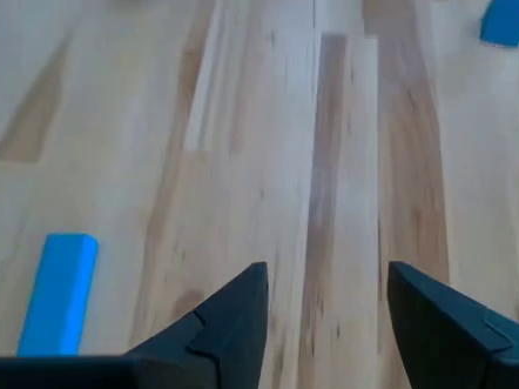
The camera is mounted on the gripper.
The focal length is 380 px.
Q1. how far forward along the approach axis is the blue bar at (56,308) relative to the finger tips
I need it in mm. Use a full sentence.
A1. The forward offset of the blue bar at (56,308) from the gripper's fingertips along the tool axis is 76 millimeters.

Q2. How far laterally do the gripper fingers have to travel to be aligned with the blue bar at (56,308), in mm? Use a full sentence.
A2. The lateral shift required before the jaws line up with the blue bar at (56,308) is 138 millimeters to the left.

